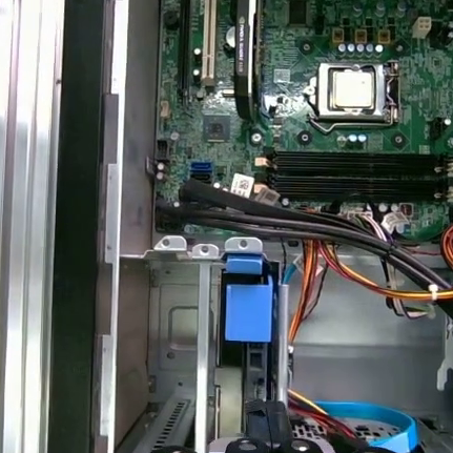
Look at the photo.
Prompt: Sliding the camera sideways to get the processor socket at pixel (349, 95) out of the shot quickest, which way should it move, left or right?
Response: left

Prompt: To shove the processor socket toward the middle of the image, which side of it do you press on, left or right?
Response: right

